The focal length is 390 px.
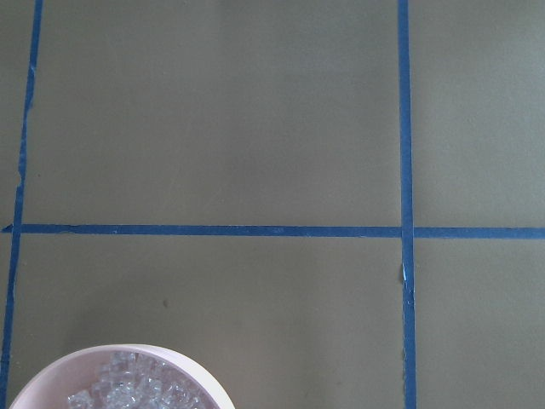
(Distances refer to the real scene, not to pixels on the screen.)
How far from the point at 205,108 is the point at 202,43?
2.85 inches

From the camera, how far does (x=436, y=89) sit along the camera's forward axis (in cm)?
38.0

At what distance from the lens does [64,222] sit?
0.41 metres

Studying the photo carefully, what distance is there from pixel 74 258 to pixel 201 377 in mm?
201

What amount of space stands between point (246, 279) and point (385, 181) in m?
0.16

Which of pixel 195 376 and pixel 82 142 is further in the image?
pixel 82 142

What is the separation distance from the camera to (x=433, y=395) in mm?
350

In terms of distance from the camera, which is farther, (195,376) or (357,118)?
(357,118)

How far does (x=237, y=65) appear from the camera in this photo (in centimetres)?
40.9

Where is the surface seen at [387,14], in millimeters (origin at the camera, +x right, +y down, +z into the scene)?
(114, -190, 395)

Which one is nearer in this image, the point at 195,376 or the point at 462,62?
the point at 195,376

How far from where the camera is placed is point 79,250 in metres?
0.41

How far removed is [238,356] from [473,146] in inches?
11.78

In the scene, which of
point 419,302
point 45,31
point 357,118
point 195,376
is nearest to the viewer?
point 195,376

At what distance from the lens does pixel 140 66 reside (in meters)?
0.42

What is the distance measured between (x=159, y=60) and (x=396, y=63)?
0.25 m

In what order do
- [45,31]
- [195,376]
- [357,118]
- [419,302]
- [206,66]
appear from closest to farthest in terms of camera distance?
[195,376] < [419,302] < [357,118] < [206,66] < [45,31]

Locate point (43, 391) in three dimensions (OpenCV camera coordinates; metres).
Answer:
(-0.188, 0.154, 0.320)

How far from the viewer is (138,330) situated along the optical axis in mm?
392

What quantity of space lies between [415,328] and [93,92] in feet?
1.33

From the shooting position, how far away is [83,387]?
0.35 meters

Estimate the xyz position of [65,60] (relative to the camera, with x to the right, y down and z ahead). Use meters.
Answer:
(-0.231, -0.158, 0.436)

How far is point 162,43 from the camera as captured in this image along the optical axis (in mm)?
423
